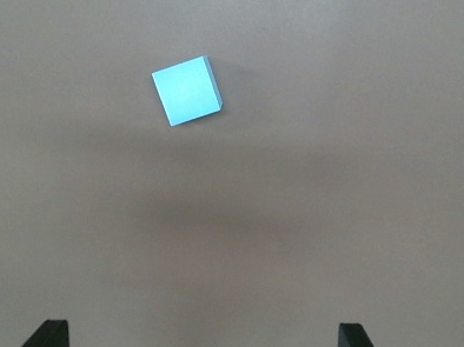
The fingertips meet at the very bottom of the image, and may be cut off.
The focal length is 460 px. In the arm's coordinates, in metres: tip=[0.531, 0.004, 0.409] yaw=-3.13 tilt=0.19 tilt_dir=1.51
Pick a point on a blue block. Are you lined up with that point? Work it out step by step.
Blue block: pixel (187, 88)
Where the gripper would land: (230, 118)
Error right in the image ≈ -0.044 m
Error up in the image ≈ 0.045 m
Image right, in the arm's axes = (cos(yaw), sin(yaw)) = (cos(-3.13), sin(-3.13)) = (-1.000, -0.012)
Image up, in the arm's axes = (-sin(yaw), cos(yaw)) = (0.012, -1.000)
Move = error right × image right + error up × image up = -0.044 × (-1.000, -0.012) + 0.045 × (0.012, -1.000) = (0.045, -0.044) m
Goal = tip + move = (0.531, 0.004) + (0.045, -0.044) = (0.576, -0.040) m
Length of the move = √(0.045² + (-0.044)²) = 0.063 m
Lined up (within 0.02 m)? 0.063 ≥ 0.02, so no
